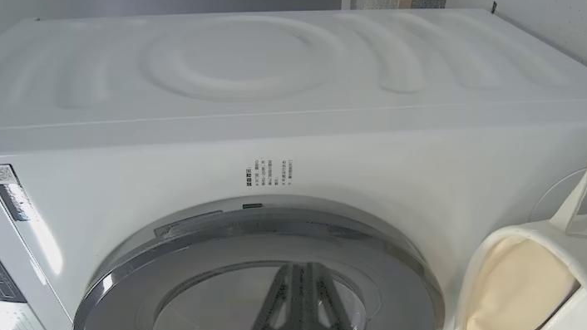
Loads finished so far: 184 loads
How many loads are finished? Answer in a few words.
184 loads
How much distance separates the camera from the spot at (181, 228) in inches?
16.0 in
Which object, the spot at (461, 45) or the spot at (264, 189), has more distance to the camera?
The spot at (461, 45)
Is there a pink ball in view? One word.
No
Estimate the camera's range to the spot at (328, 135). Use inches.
15.8 in
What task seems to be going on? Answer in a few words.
Possibly doing laundry
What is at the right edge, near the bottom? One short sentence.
It is a white container with a cream-coloured inside.
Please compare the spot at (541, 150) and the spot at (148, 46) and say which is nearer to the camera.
The spot at (541, 150)
